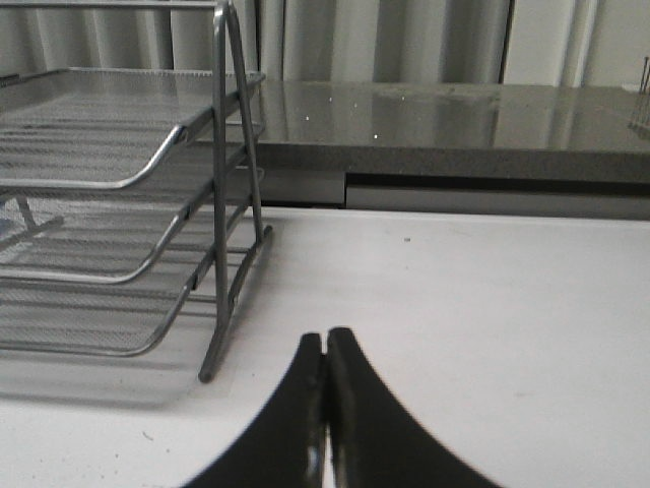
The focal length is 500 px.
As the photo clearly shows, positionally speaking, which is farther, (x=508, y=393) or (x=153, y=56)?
(x=153, y=56)

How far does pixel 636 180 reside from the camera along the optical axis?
0.651 metres

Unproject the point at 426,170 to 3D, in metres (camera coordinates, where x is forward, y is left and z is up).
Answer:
(0.671, -0.140, 0.083)

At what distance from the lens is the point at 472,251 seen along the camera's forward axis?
0.594 metres

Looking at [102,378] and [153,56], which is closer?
[102,378]

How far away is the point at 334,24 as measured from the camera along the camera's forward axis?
123.9cm

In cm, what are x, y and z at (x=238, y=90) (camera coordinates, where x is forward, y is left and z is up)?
(47.0, 7.8, 13.2)

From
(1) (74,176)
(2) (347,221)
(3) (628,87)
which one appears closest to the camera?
(1) (74,176)

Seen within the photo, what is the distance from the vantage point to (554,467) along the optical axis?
0.323 meters

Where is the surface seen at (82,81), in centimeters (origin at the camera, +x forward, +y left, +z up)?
(62.1, 29.4, 18.5)

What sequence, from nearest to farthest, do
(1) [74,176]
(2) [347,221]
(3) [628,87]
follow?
(1) [74,176], (2) [347,221], (3) [628,87]

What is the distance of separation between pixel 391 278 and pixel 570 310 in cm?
17.4

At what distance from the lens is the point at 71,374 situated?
0.396 meters

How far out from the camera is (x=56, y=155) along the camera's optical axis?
399 millimetres

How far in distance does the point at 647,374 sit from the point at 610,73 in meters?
1.029

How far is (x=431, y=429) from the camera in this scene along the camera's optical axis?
1.149 ft

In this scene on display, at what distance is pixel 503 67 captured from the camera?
4.107 ft

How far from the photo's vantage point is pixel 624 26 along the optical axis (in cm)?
115.5

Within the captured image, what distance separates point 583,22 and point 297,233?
3.139ft

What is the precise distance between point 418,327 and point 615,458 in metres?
0.175

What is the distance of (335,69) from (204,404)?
1.070m

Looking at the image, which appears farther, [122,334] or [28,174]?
[122,334]

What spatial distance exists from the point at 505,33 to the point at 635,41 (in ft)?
0.951
